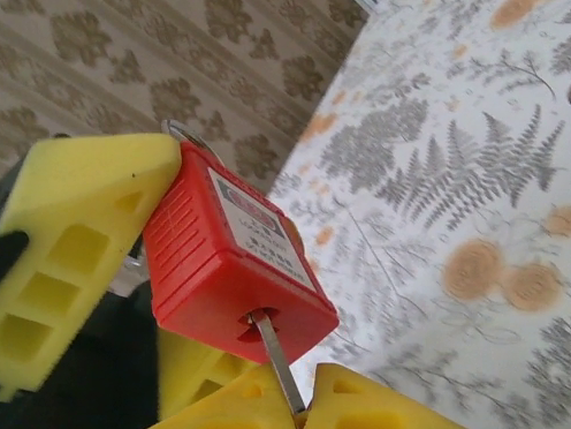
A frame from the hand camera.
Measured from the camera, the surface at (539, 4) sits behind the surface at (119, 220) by 0.248m.
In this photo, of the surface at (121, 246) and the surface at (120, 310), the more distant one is the surface at (120, 310).
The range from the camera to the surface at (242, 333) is 0.092m.
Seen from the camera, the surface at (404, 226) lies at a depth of 0.342m.
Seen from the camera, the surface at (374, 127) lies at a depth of 0.457m.
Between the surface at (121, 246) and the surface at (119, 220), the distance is 0.006m.
